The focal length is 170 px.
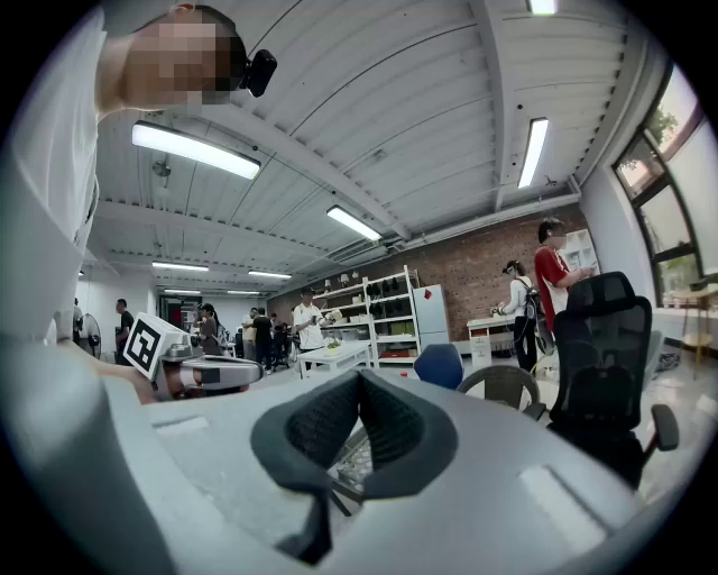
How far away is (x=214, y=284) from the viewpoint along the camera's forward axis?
15.360 ft

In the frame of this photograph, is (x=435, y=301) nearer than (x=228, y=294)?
Yes

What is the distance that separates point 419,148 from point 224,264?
491.1 cm

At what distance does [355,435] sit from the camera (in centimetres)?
63.2

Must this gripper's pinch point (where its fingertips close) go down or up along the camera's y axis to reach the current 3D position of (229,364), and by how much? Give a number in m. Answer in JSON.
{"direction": "down", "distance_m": 0.057}

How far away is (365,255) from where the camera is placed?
4.06 meters

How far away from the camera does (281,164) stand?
157.6 cm

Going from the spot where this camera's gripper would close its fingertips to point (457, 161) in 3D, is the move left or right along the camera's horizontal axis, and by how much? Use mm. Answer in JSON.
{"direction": "right", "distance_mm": 1299}

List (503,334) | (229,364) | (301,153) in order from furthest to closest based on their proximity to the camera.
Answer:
(503,334) → (301,153) → (229,364)

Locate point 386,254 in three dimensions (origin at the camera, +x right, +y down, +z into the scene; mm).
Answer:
(655, -775, 4110)

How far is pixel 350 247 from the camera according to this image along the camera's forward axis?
374.9 centimetres

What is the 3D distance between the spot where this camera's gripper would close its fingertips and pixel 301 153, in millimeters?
2013

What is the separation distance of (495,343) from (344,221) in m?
3.51

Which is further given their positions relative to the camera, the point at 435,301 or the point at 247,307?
the point at 247,307

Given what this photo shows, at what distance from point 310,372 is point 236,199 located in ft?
8.33

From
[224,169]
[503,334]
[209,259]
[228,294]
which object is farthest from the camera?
[228,294]

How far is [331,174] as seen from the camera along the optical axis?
1774 mm

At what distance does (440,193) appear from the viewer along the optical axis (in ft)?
8.10

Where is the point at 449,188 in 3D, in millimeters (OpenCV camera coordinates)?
(1448, -1583, 2326)

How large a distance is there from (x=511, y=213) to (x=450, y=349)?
297.6cm

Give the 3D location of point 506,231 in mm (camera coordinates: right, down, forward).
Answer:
(2950, -1081, 2678)

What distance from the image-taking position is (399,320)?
3.54 meters

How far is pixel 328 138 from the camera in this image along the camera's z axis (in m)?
1.39

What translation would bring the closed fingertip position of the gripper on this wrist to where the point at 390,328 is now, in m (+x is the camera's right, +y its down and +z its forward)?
(0.700, 0.912, 3.578)

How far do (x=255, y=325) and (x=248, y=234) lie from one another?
6.700 feet

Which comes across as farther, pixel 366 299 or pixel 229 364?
pixel 366 299

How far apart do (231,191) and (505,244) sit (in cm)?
470.4
